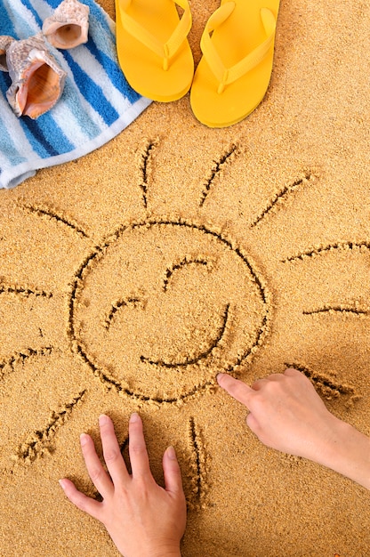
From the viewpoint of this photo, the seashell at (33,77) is 96.9 centimeters away.
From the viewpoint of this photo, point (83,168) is 98.9 centimeters away.
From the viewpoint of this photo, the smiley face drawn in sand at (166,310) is 97.5 centimeters away.
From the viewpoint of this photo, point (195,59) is 101.3 centimeters away.
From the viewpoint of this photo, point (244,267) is 98.2 centimeters away.
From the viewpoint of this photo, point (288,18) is 102.1 centimeters away.
